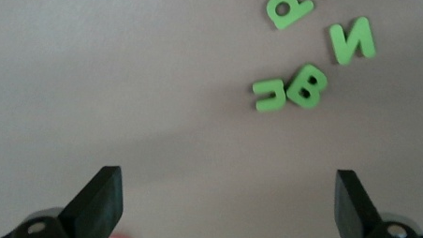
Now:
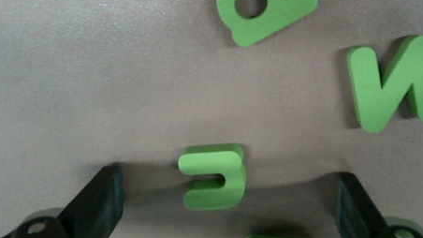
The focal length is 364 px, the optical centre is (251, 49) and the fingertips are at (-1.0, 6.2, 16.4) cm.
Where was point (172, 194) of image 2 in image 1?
[246, 106]
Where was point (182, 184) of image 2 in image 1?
[252, 100]
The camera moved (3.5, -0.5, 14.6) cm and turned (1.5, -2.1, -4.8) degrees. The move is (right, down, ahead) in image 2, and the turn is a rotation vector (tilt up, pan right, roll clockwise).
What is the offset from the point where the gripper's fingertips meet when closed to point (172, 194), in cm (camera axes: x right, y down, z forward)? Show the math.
In image 1: (246, 106)
Lens distortion: small
Corrected for the turn = (246, 106) rotated by (-1.5, 2.1, 4.8) degrees = (254, 116)
Shift in x = 254 - 172 = 82 px
Pixels from centre = 254 - 251 = 3 px
Depth = (focal length * move right - pixels from centre * move ahead) / shift = (364 * 3.5 - 3 * 14.6) / 82 = (1274 - 43.8) / 82 = 1230.2 / 82 = 15.0 cm
Right of the camera = (x - centre x) * depth / focal length = (172 - 251) * 15.0 / 364 = -3.3 cm
Down from the camera = (y - centre y) * depth / focal length = (194 - 49) * 15.0 / 364 = 6.0 cm
Offset = (right, down, depth) - fingertips = (-3.3, 6.0, 15.0) - (-1.0, 6.2, 16.4) = (-2.3, -0.2, -1.4) cm
Between the fingers? maybe
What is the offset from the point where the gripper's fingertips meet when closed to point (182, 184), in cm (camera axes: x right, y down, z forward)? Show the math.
In image 1: (252, 100)
Lens distortion: small
Corrected for the turn = (252, 100) rotated by (-1.5, 2.1, 4.8) degrees = (261, 110)
Shift in x = 261 - 182 = 79 px
Pixels from centre = 261 - 251 = 10 px
Depth = (focal length * move right - pixels from centre * move ahead) / shift = (364 * 3.5 - 10 * 14.6) / 79 = (1274 - 146) / 79 = 1128 / 79 = 14.3 cm
Right of the camera = (x - centre x) * depth / focal length = (182 - 251) * 14.3 / 364 = -2.7 cm
Down from the camera = (y - centre y) * depth / focal length = (184 - 49) * 14.3 / 364 = 5.3 cm
Offset = (right, down, depth) - fingertips = (-2.7, 5.3, 14.3) - (-1.0, 6.2, 16.4) = (-1.7, -0.9, -2.1) cm
Between the fingers? maybe
